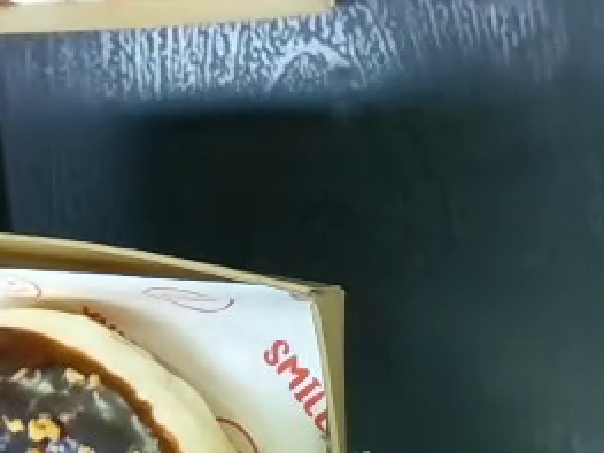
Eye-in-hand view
the cardboard box at pixel (324,318) z-depth - 13.9 cm
pixel (467,155) depth (from camera) - 26.7 cm
estimated depth of pixel (400,74) - 26.3 cm
pixel (556,88) depth - 25.8 cm
